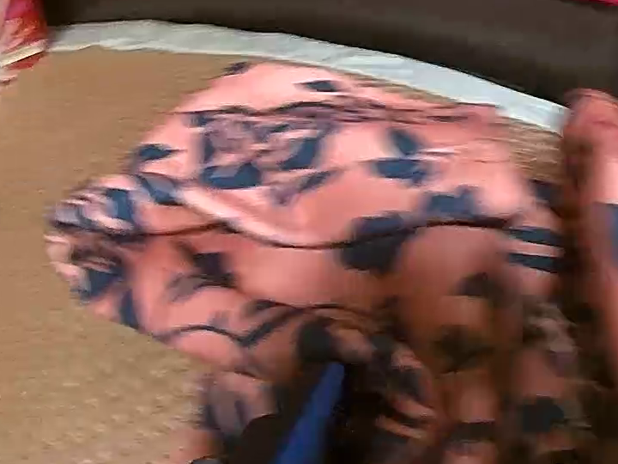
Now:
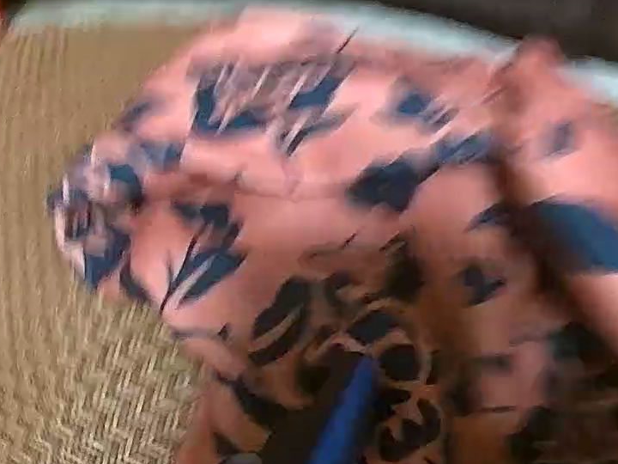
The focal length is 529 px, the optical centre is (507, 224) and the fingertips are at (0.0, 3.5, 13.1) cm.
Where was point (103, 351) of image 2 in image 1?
[100, 375]
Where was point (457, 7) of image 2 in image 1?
[481, 54]
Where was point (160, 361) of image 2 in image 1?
[153, 393]
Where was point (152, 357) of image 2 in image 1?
[145, 388]
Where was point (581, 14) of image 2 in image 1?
[606, 63]
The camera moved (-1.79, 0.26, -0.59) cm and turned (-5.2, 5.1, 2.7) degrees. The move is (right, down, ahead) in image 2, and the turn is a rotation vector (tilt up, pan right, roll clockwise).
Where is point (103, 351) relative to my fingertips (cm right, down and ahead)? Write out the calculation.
Match in image 1: (100, 375)
Lens distortion: too large to triangulate
Depth: about 14.7 cm
Right of the camera: about -14.7 cm
Down from the camera: about 4.6 cm
Offset = (right, down, depth) - fingertips = (-14.7, 4.6, 14.7) - (0.0, 3.5, 13.1) = (-14.7, 1.1, 1.6) cm
Between the fingers? no
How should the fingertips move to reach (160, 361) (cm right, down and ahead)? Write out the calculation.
Match in image 1: (153, 393)
Lens distortion: too large to triangulate
Depth: about 15.2 cm
Right of the camera: about -12.2 cm
Down from the camera: about 4.8 cm
Offset = (right, down, depth) - fingertips = (-12.2, 4.8, 15.2) - (0.0, 3.5, 13.1) = (-12.2, 1.3, 2.1) cm
Between the fingers? no
